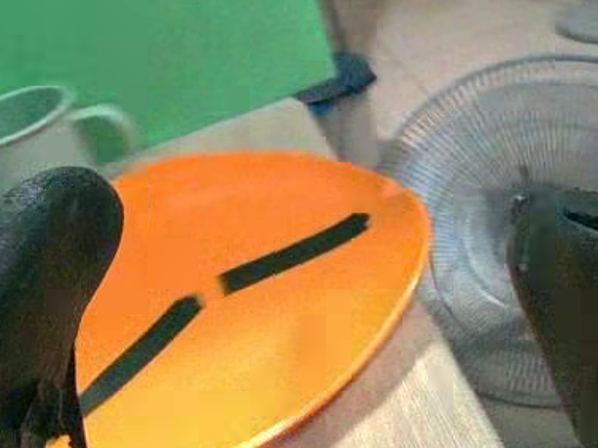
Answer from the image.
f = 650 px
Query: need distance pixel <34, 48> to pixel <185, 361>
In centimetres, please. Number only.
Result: 26.0
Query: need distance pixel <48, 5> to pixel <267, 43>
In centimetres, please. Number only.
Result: 15.2
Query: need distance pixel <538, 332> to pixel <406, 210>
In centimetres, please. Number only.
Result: 21.0
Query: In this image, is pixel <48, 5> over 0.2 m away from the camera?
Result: Yes
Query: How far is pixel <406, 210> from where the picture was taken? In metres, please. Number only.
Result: 0.304
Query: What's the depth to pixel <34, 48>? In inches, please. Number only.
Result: 16.6
